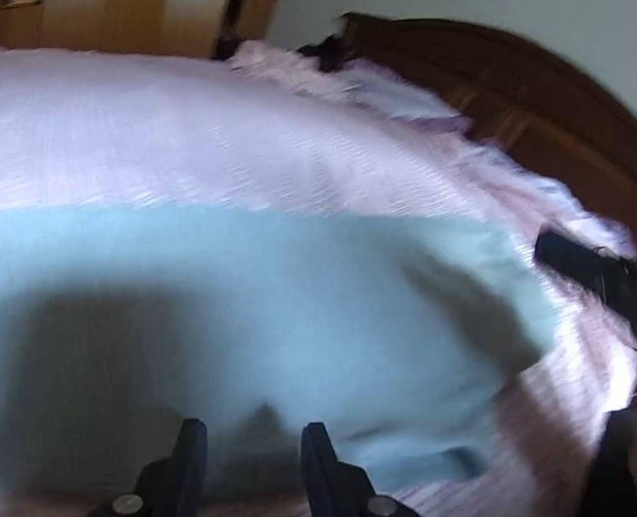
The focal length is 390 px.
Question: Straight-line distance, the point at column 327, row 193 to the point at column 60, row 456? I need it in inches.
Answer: 14.3

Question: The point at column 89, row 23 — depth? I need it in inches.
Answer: 68.9

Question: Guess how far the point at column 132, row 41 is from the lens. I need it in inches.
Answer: 77.3

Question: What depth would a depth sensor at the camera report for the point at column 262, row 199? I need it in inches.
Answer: 13.7

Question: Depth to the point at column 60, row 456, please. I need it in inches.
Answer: 4.3

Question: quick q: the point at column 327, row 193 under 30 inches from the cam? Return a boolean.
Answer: true

